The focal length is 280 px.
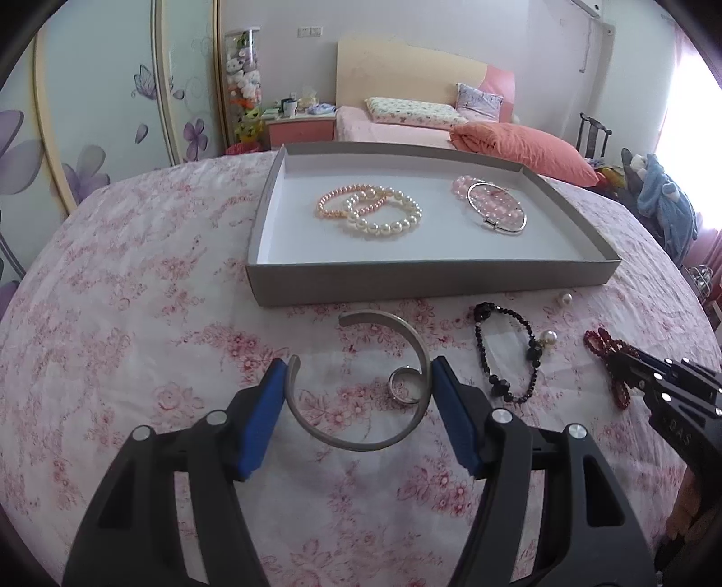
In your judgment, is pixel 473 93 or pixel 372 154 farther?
pixel 473 93

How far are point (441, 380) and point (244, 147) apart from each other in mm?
2029

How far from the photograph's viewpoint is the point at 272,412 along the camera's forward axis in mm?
93

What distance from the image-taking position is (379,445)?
0.334 ft

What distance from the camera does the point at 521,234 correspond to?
242 mm

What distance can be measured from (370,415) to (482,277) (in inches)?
4.28

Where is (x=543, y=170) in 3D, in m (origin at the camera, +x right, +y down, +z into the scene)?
(0.829, -0.565, 0.962)

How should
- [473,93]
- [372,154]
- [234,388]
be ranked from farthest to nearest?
[473,93]
[372,154]
[234,388]

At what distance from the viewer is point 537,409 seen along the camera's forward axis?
12.7cm

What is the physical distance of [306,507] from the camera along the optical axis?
0.306ft

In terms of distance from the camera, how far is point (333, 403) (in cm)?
12.9

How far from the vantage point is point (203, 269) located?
0.604 ft

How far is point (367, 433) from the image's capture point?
0.120 m

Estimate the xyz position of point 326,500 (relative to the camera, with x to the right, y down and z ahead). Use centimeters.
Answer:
(-1.5, 9.0, 9.7)

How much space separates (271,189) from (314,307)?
12.1cm

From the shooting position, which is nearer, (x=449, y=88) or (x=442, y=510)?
(x=442, y=510)

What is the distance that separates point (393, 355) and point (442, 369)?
0.160 ft
